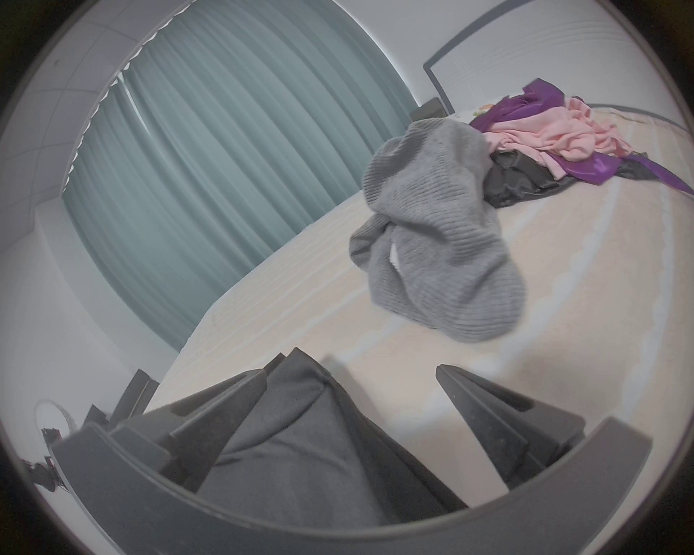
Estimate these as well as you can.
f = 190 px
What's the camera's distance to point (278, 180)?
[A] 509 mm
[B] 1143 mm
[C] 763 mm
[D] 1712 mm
[B] 1143 mm
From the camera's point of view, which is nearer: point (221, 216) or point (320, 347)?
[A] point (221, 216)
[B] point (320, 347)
[B] point (320, 347)
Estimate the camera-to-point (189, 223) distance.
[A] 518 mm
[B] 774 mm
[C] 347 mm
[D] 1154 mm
[D] 1154 mm
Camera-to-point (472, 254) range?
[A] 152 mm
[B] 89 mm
[B] 89 mm
